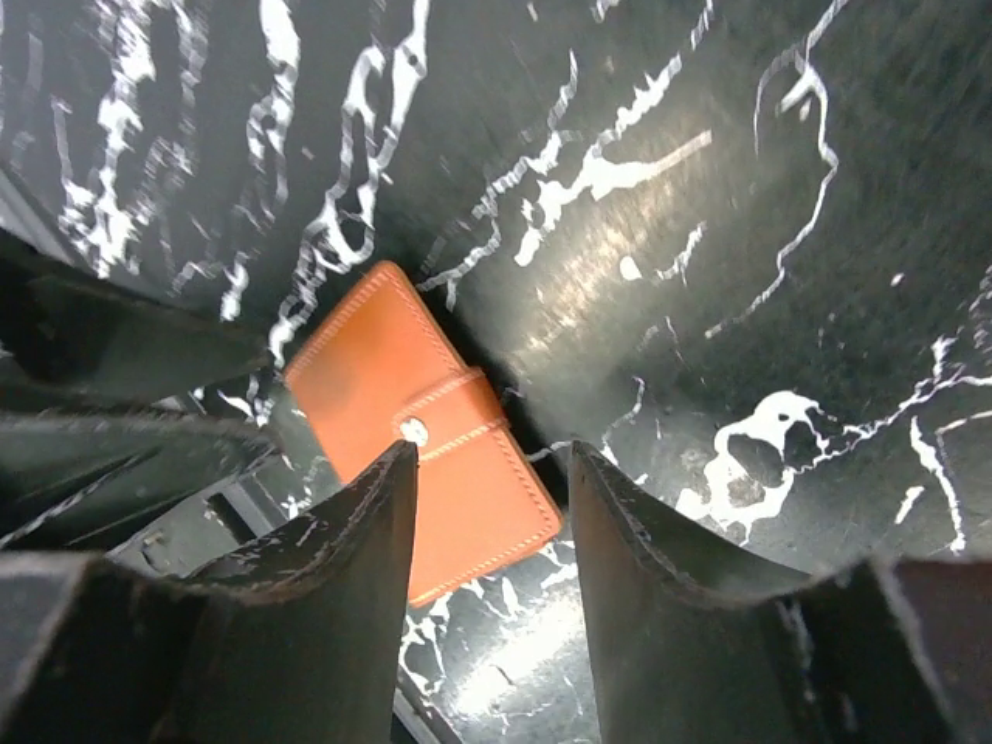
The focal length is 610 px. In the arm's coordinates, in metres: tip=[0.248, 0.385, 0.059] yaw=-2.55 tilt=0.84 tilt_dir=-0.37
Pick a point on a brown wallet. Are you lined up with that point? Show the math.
Brown wallet: pixel (377, 378)
Spot straight below the gripper: (579, 413)
Gap right in the picture ≈ -0.070 m
Gap up in the picture ≈ 0.007 m
Picture right, in the arm's axes = (cos(yaw), sin(yaw)) = (cos(-2.55), sin(-2.55)) = (-0.830, -0.558)
Picture up, in the arm's axes = (-sin(yaw), cos(yaw)) = (0.558, -0.830)
Move = gap right × picture right + gap up × picture up = -0.070 × (-0.830, -0.558) + 0.007 × (0.558, -0.830) = (0.062, 0.033) m
Goal = tip + move = (0.248, 0.385) + (0.062, 0.033) = (0.310, 0.418) m
Length of the move = √(0.062² + 0.033²) = 0.070 m
Lined up (within 0.02 m)? 0.070 ≥ 0.02, so no
